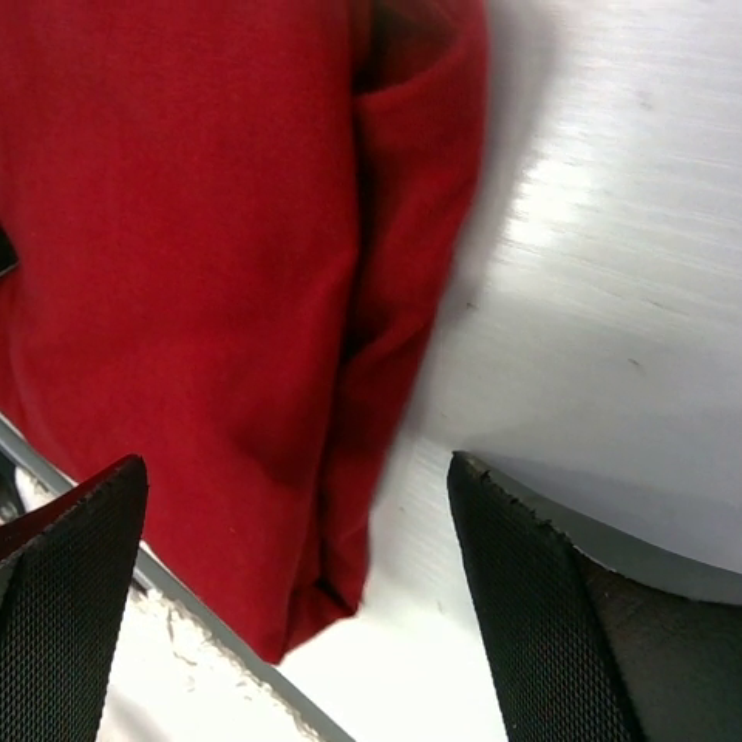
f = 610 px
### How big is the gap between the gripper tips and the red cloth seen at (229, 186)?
Around 6.4 cm

